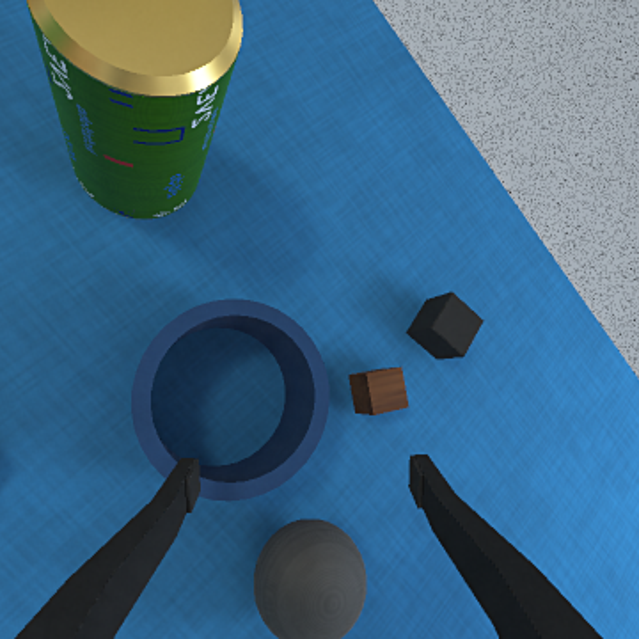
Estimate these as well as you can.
vertical gripper-frame offset to the cube at pixel column 444, row 327 (centimetres)? Answer in JSON. Count down as positive.
Answer: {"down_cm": -3}
quick check: the spot at pixel column 531, row 471 left or right of the tool tip
Answer in JSON.
Answer: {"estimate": "right"}
Does the block at pixel column 378, row 391 lie on the left-hand or right-hand side of the gripper? Answer in JSON.
Answer: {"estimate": "right"}
How much do the fingers need to go left or right to get in line with the cube at pixel column 444, row 327 (centimetres)? Answer in JSON. Positive means right.
Answer: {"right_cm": 9}
If the end effector should aim straight at the can, what in-plane move is needed (centimetres)? Answer in JSON. Count right and down as positive.
Answer: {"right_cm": -5, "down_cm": -13}
Operator question: how far should I jog the arm left/right and up/down to center on the ball (centimetres)? Answer in JSON. Use signs: + is right and down.
Answer: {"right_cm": 0, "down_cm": 6}
How big is the gap between the gripper tips and the roll of tape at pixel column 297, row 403 (centimetres)? Answer in JSON.
Answer: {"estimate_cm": 7}
Ignoring left-right and up-down, how far ahead of the fingers along the gripper's axis is the cube at pixel column 444, row 327 (centimetres)? Answer in JSON.
Answer: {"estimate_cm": 11}
